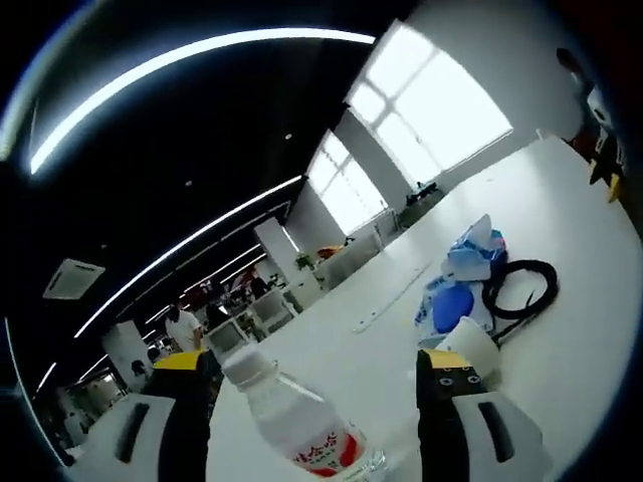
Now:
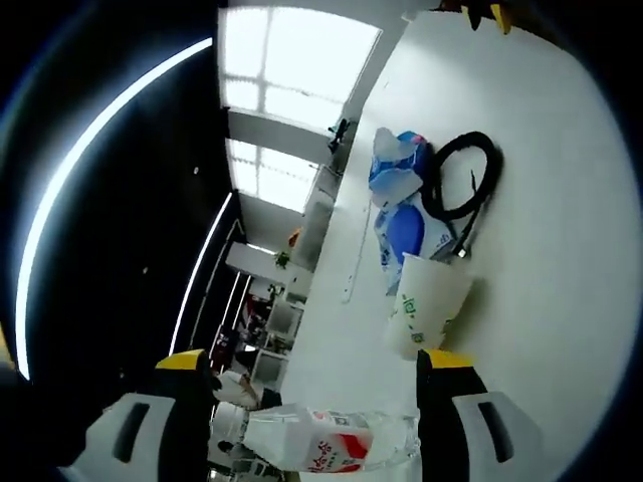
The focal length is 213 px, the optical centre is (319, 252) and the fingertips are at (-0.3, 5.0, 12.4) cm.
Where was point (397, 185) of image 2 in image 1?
[470, 266]
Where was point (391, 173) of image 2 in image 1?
[472, 253]
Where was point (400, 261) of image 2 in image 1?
[436, 326]
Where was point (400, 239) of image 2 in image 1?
[444, 309]
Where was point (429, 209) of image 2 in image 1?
[484, 299]
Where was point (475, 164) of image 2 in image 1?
[536, 287]
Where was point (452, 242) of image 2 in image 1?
[491, 332]
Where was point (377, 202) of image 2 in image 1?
[445, 268]
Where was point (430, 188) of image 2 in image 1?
[490, 285]
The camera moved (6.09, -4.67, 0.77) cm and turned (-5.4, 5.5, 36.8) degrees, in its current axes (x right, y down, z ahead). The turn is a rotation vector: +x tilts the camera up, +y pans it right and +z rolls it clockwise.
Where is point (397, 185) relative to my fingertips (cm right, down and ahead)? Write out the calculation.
Same point in image 1: (470, 266)
Lens distortion: too large to triangulate
Depth ~ 28.7 cm
Right of the camera ~ 11.5 cm
Down from the camera ~ -10.0 cm
From the fingertips = (right, down, depth) - fingertips = (11.5, -10.0, 28.7) - (-0.3, 5.0, 12.4) = (11.8, -15.0, 16.3) cm
Between the fingers? no
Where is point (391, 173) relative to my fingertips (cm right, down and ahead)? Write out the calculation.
Same point in image 1: (472, 253)
Lens distortion: too large to triangulate
Depth ~ 27.8 cm
Right of the camera ~ 10.3 cm
Down from the camera ~ -11.5 cm
From the fingertips = (right, down, depth) - fingertips = (10.3, -11.5, 27.8) - (-0.3, 5.0, 12.4) = (10.6, -16.5, 15.4) cm
Between the fingers? no
